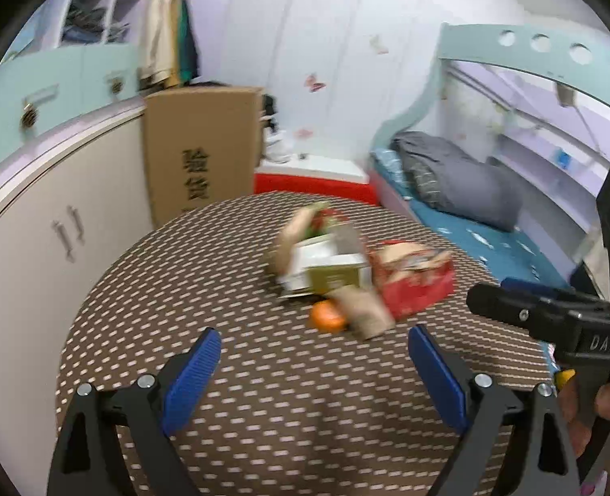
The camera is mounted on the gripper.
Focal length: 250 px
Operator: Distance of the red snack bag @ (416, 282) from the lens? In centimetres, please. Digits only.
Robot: 23.1
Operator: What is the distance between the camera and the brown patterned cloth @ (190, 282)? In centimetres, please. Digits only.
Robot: 22.4
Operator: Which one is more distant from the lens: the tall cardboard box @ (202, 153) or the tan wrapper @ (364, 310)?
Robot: tall cardboard box
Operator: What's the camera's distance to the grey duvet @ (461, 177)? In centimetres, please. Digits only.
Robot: 112.2
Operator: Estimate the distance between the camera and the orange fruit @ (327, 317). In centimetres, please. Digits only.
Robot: 20.4
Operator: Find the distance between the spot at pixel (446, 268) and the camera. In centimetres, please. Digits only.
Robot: 24.6
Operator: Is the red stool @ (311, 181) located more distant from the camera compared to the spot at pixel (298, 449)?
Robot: Yes
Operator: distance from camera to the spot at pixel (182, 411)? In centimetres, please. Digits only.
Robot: 6.4
